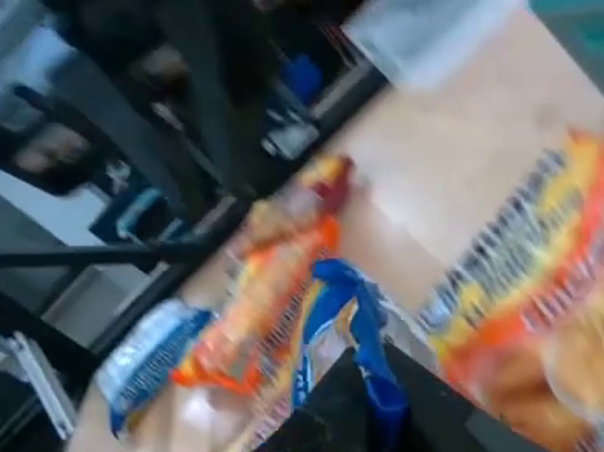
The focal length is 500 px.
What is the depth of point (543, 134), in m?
0.30
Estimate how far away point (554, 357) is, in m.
0.16
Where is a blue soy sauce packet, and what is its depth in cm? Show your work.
Pixel: (142, 362)
Edge pixels: (108, 405), (190, 307)
Span in pixels = sqrt((190 - 108)^2 + (405 - 307)^2) = 128 px
Actual span: about 11.3 cm
Distance from the camera = focal length * actual span / span in pixels = 500 * 11.3 / 128 = 44.1 cm
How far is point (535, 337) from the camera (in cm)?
16.8
